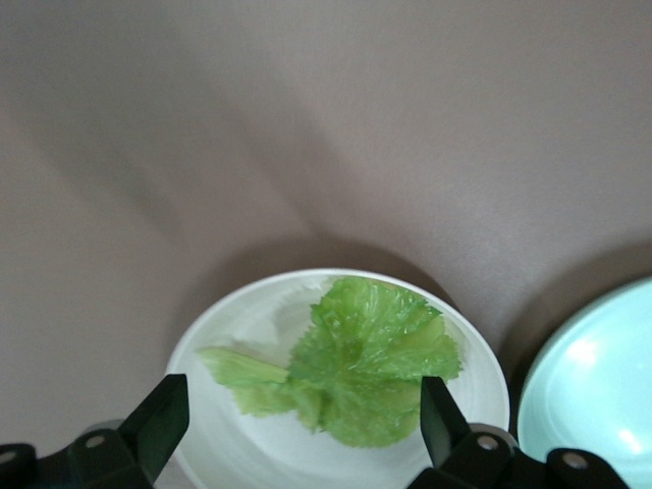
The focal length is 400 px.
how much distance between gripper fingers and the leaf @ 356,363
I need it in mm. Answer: 100 millimetres.
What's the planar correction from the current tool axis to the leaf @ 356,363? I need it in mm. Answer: Right: 28 millimetres, then down: 21 millimetres.
